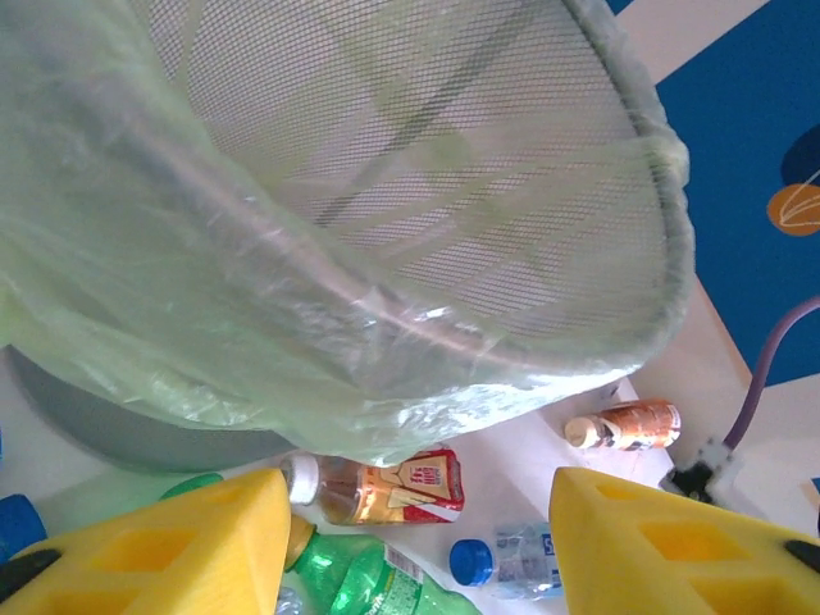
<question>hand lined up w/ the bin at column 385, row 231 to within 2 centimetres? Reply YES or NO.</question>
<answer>NO.</answer>
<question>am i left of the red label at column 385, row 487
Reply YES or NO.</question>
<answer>NO.</answer>
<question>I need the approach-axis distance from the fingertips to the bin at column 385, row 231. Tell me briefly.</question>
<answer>About 27.4 centimetres along the axis.</answer>
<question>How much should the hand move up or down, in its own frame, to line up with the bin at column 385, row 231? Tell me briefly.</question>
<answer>Shift 3.4 centimetres down.</answer>
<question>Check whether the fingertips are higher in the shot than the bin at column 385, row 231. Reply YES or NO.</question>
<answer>NO.</answer>
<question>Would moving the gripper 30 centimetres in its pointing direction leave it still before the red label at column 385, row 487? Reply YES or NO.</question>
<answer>NO.</answer>
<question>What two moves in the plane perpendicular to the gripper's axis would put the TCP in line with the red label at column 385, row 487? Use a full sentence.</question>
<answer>The gripper should go 2.0 centimetres to the left and 17.9 centimetres down.</answer>
